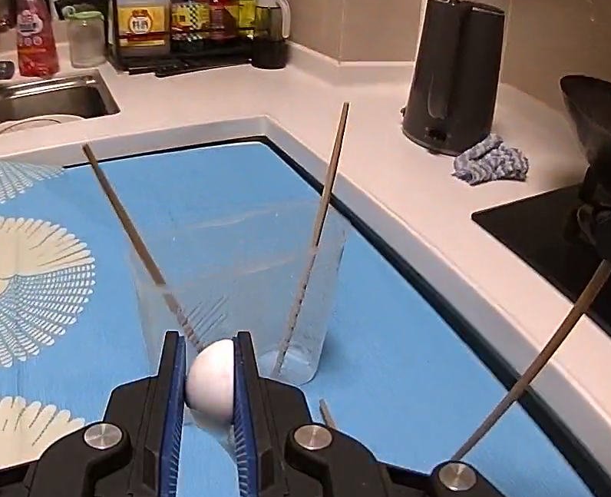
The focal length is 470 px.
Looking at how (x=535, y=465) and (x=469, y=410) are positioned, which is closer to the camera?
(x=535, y=465)

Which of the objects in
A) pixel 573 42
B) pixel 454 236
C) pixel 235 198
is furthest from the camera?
pixel 573 42

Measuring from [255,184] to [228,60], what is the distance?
1.872ft

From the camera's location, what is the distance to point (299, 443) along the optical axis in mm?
78

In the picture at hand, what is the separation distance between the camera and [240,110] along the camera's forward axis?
808mm

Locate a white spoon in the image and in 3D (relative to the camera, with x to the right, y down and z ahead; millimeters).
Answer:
[212, 386], at (-22, 34, 113)

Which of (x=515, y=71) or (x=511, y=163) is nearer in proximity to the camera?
(x=511, y=163)

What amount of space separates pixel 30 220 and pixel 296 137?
0.415 meters

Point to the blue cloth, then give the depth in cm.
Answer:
(24, 264), 46.8 cm

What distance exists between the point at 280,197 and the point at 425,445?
1.321 feet

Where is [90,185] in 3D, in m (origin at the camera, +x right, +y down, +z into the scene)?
(-0.305, -0.090, 0.621)

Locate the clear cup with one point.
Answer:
(248, 294)

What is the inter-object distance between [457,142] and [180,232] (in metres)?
0.544

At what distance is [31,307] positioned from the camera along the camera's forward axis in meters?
0.423

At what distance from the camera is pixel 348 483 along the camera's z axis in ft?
0.229

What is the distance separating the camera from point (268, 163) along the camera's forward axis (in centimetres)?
73.7

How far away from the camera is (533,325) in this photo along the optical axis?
0.419 metres

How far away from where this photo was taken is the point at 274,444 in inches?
3.16

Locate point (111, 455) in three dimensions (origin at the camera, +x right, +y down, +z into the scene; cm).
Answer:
(-3.2, 3.6, 7.1)

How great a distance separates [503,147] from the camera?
0.696m
